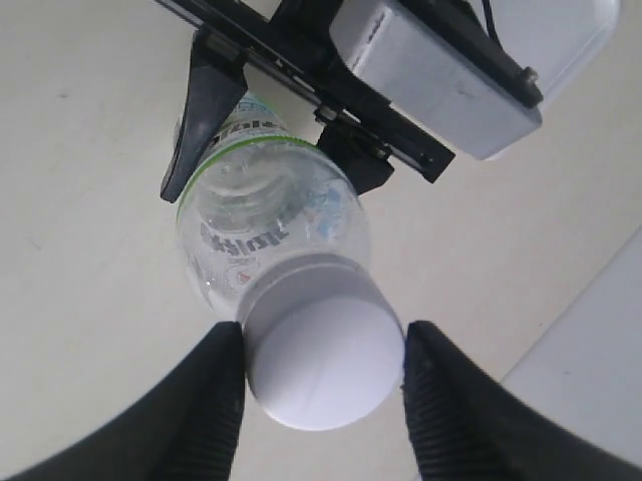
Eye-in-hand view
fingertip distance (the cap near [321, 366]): 0.013 metres
